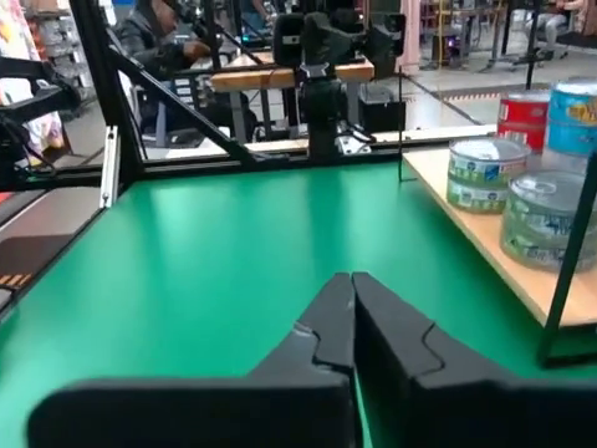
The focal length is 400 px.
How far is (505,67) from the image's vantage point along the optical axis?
190.24 inches

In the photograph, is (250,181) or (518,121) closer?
(518,121)

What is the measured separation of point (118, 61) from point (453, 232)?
1.956ft

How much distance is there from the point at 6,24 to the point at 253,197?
3.777 metres

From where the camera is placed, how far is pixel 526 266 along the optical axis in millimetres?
352

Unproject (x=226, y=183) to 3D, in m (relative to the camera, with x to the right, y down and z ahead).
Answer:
(-0.127, -0.072, 0.727)

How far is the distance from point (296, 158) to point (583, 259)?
51.4 cm

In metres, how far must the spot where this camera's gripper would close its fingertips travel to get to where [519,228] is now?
0.299

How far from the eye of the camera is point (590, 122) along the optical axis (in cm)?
39.2

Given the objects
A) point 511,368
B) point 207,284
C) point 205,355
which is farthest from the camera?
point 207,284

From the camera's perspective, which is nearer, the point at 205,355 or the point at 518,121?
the point at 205,355

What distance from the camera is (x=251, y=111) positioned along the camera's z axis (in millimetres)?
2356

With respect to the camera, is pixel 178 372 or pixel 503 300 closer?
pixel 178 372

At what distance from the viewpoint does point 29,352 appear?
1.257 feet

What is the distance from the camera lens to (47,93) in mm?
887

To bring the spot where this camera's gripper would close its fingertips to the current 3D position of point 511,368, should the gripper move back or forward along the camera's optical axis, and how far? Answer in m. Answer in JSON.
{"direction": "forward", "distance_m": 0.204}

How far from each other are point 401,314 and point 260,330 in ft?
1.037

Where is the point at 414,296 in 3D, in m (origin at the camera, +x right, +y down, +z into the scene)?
(0.116, 0.073, 0.401)

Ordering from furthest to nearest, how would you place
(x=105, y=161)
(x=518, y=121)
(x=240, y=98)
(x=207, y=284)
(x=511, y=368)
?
(x=240, y=98) → (x=105, y=161) → (x=518, y=121) → (x=207, y=284) → (x=511, y=368)

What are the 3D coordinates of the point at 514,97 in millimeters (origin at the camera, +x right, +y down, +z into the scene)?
(277, -162, 508)

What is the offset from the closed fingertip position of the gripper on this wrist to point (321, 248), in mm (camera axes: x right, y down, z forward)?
(15, 11, 388)

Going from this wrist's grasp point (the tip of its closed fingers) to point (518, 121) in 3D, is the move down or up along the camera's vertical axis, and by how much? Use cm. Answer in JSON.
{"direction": "up", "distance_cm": 15.0}

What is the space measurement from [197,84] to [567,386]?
246.9cm

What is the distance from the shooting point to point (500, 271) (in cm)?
36.2

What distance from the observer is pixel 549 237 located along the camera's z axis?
32.9cm

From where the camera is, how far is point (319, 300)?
0.284 feet

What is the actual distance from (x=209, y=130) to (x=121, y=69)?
0.568 ft
